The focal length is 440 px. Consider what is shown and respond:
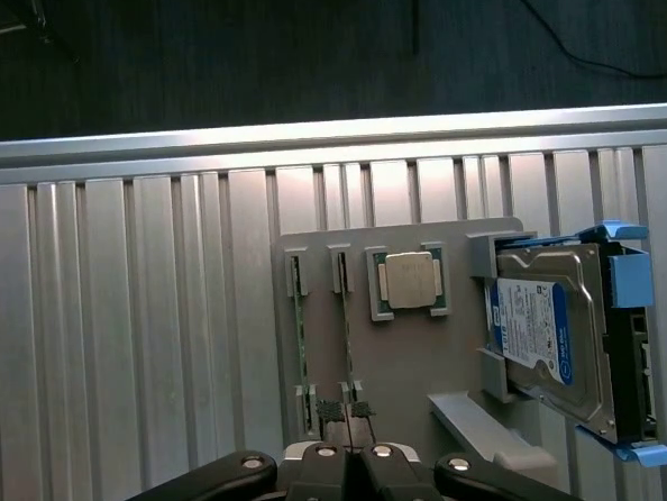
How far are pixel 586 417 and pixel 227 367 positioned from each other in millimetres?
255

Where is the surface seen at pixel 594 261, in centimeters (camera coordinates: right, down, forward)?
(13.2, 0.5, 22.6)

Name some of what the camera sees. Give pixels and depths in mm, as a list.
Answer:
- processor (409,281): 352 mm
- hard drive (560,313): 256 mm
- tabletop (133,346): 358 mm
- blue plastic bracket (630,279): 218 mm
- fixture tray (402,357): 363 mm

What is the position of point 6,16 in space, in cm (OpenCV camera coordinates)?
(-86.8, -62.1, 113.8)

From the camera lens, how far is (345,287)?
34.6 cm

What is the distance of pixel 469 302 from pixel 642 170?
197mm

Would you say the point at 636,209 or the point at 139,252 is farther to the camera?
the point at 636,209

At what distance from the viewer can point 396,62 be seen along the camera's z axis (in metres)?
1.25

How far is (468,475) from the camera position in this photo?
97mm

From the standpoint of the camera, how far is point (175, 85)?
1.20m

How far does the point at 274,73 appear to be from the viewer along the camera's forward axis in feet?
4.02

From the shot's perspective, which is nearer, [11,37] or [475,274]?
[475,274]

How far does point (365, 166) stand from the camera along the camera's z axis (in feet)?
1.24

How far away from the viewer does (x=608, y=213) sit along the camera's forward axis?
1.265 feet

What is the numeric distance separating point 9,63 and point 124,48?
314mm

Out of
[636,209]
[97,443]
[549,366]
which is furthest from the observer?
[636,209]

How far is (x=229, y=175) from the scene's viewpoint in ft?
1.21

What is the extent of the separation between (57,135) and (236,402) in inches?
45.01
